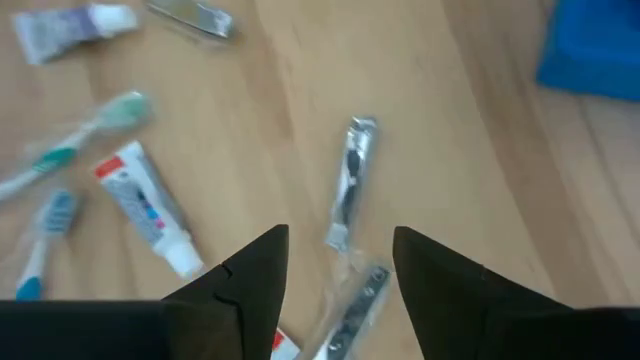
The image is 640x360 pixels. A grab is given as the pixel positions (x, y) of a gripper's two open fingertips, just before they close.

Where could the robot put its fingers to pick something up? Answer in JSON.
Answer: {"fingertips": [[132, 229], [182, 189]]}

